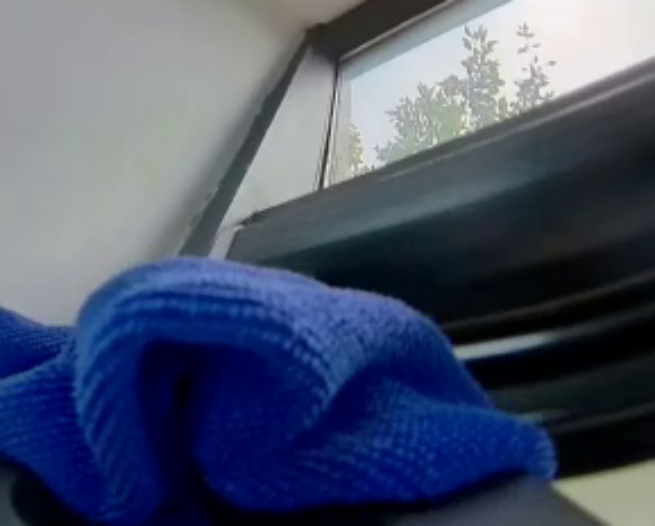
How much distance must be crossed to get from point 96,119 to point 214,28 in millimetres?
282

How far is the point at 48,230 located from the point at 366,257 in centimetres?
15.8

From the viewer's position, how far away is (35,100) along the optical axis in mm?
137

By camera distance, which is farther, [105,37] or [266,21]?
[266,21]

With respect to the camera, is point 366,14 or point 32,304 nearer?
point 32,304

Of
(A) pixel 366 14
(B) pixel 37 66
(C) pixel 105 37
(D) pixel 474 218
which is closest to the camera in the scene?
(D) pixel 474 218

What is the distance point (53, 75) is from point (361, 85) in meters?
0.784

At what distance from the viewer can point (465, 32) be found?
2.360ft

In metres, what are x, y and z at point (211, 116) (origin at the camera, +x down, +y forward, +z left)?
(-0.145, 0.306, 0.106)

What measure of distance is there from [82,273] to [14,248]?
0.134 ft

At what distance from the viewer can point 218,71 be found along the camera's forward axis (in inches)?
13.65

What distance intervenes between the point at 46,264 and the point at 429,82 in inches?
31.56

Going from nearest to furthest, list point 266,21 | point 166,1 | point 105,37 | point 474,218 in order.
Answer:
point 474,218 < point 105,37 < point 166,1 < point 266,21

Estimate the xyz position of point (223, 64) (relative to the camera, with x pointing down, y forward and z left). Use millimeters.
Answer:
(-239, 360, 109)

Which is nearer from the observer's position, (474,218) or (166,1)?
(474,218)

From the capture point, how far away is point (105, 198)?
6.93 inches

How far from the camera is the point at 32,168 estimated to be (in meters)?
0.132

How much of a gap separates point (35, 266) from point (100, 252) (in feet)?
0.139

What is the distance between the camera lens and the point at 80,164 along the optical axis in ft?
0.533

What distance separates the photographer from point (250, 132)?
353 millimetres

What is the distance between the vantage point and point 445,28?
75.1 cm

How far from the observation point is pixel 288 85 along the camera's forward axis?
43.8 cm

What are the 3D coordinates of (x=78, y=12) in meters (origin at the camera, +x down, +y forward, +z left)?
(-0.202, 0.176, 0.179)
